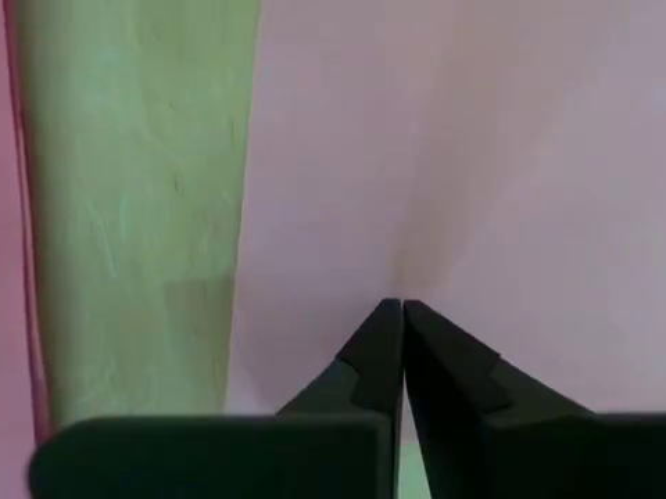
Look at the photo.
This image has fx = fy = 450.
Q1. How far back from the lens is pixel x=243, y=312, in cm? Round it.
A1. Looks like 11 centimeters.

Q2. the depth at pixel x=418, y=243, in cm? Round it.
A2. It's roughly 12 centimeters from the lens.

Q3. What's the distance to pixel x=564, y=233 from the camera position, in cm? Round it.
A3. Approximately 12 centimeters.

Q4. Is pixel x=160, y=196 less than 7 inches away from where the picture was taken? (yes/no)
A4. Yes.

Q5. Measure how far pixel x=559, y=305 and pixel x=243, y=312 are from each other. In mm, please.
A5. Straight line: 86 millimeters.

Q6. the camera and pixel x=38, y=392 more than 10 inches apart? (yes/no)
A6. No.

